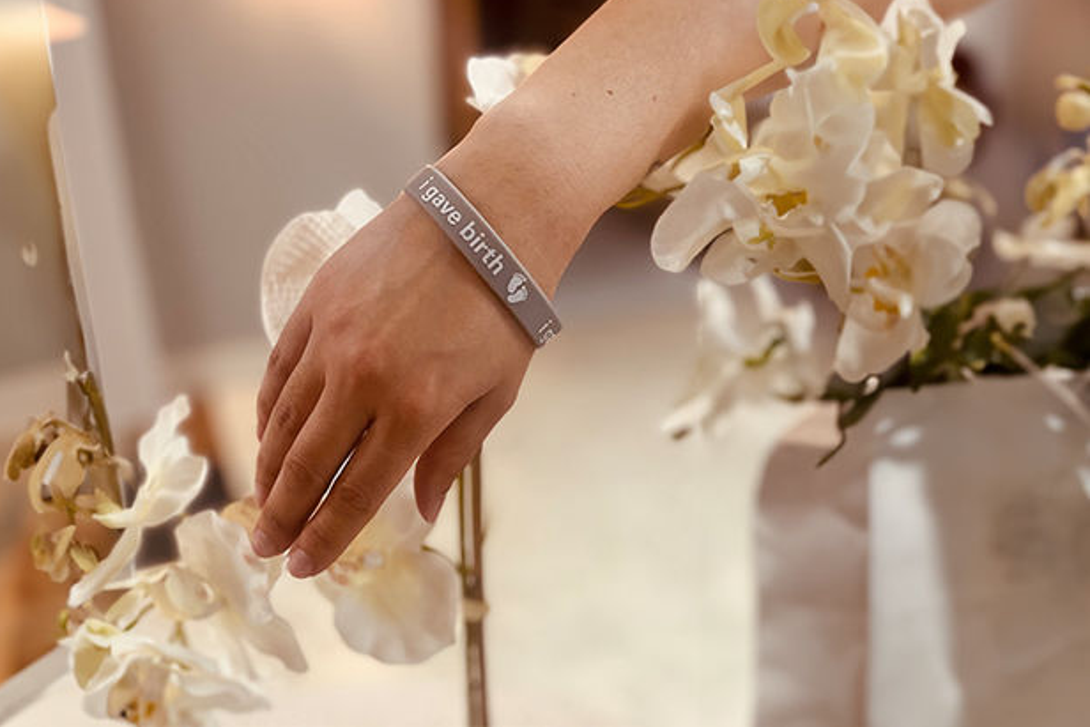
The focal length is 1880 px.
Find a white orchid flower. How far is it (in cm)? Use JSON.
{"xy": [781, 191], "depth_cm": 64.4}
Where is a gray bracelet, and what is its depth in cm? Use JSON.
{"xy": [485, 253], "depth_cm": 59.7}
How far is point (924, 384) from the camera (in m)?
0.83
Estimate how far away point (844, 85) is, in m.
0.64
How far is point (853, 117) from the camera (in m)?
0.62
